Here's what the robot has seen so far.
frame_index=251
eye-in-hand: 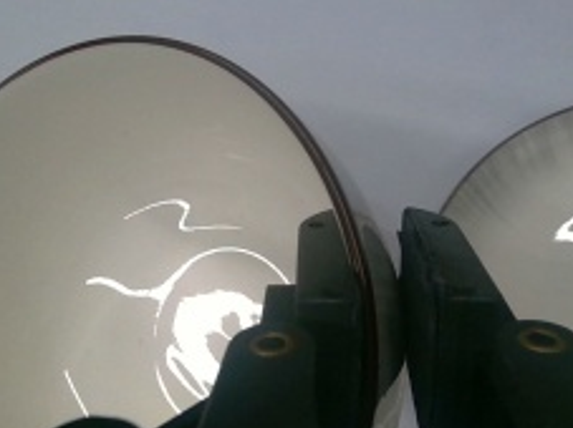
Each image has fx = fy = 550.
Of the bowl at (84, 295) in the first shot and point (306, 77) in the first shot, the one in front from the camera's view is the bowl at (84, 295) in the first shot.
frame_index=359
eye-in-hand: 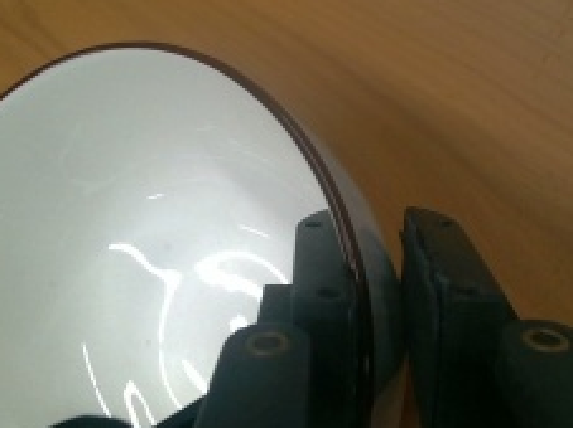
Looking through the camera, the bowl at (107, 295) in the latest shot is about 14.4 centimetres away.
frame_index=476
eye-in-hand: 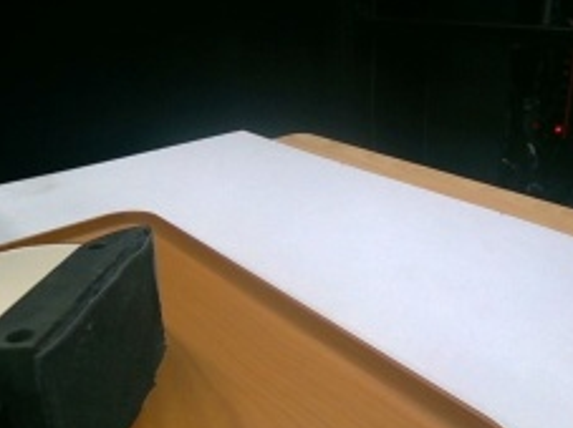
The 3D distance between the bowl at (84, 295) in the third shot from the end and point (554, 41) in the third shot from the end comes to 24.2 centimetres.
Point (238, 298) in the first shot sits 13.5 centimetres from the camera.
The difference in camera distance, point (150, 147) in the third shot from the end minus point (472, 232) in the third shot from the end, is -11.7 centimetres.
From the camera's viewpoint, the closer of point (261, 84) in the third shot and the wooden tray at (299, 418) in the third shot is the wooden tray at (299, 418) in the third shot.
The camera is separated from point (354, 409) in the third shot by 25.9 centimetres.
